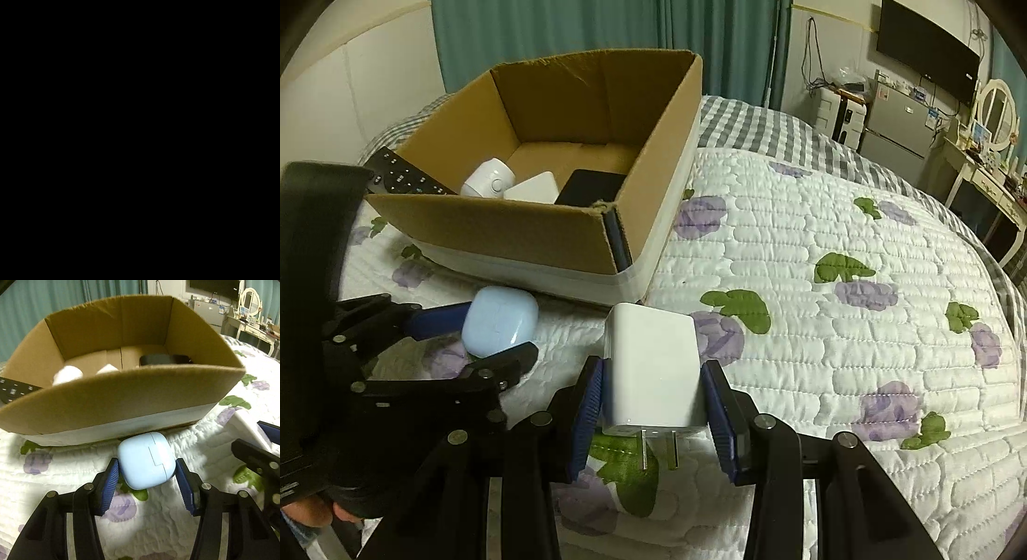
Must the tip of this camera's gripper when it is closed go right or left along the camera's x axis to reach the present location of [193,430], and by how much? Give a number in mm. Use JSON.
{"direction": "right", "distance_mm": 57}

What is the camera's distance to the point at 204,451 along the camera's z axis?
0.131m

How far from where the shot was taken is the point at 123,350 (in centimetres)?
22.2

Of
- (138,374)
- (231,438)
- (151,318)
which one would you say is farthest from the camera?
(151,318)

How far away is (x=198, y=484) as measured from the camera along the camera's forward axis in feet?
0.251

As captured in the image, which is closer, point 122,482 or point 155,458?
point 155,458

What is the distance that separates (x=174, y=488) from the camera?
0.388ft

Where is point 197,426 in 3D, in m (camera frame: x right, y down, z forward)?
(0.070, 0.007, 0.152)

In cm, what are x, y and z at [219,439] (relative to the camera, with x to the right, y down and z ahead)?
(9.2, 2.1, 13.2)

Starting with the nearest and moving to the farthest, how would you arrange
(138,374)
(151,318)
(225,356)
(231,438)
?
(138,374) < (225,356) < (231,438) < (151,318)

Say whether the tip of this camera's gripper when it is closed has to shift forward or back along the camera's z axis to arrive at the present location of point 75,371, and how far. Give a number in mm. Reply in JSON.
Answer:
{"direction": "forward", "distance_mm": 28}

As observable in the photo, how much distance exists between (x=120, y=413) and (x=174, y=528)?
120 mm

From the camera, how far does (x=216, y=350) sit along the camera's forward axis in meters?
0.095

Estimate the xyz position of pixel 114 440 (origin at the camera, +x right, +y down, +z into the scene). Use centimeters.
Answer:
(-3.1, 2.4, 15.5)

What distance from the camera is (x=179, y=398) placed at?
0.290ft

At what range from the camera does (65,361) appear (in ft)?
0.714

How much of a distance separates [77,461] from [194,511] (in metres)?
0.135

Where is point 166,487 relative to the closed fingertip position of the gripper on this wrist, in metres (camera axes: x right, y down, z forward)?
(0.020, 0.026, -0.008)

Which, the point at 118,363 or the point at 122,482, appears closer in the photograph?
the point at 122,482

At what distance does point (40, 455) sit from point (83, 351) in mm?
195

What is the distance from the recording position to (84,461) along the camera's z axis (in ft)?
0.462

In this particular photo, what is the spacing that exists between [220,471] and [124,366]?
20.0 centimetres

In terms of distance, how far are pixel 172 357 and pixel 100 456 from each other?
5.72 inches

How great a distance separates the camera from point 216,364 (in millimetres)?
102

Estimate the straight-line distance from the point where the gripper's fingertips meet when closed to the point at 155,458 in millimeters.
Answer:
24

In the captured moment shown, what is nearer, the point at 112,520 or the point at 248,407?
the point at 112,520

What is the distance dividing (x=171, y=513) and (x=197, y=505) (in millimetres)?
60
